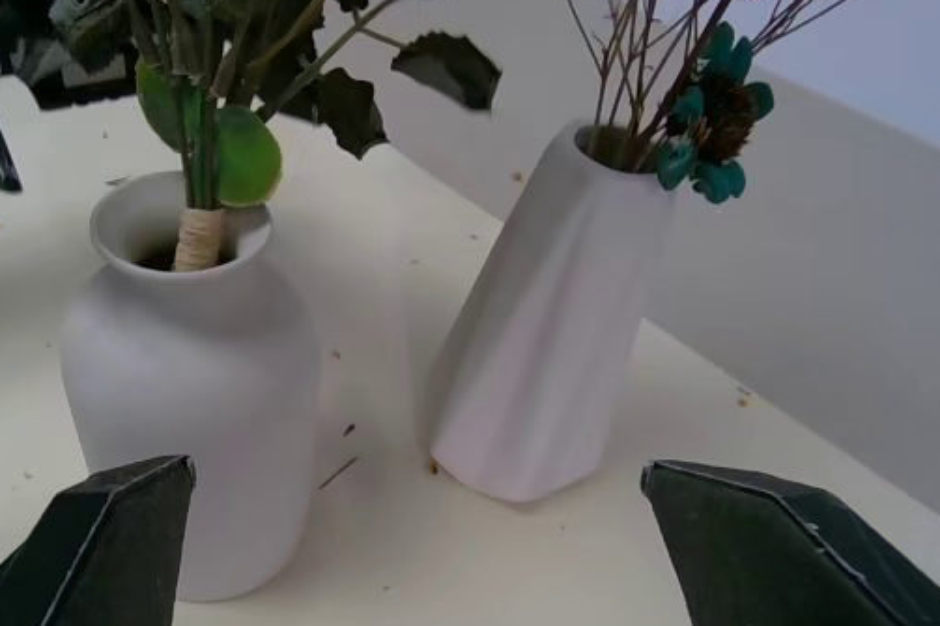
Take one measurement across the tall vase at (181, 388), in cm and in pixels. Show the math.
Real size ≈ 7.4 cm
Opposite edges: (75, 419), (318, 349)
Apparent size = √((318 − 75)² + (419 − 349)²) = 253 px
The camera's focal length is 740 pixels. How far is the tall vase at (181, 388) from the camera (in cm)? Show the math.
Depth = focal length × real size ÷ apparent size = 740 × 7.4 ÷ 253 = 21.6 cm
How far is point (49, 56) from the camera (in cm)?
20.6
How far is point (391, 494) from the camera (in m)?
0.321
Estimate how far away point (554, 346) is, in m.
0.265
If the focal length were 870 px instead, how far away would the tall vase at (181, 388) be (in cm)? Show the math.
Depth = focal length × real size ÷ apparent size = 870 × 7.4 ÷ 253 = 25.4 cm
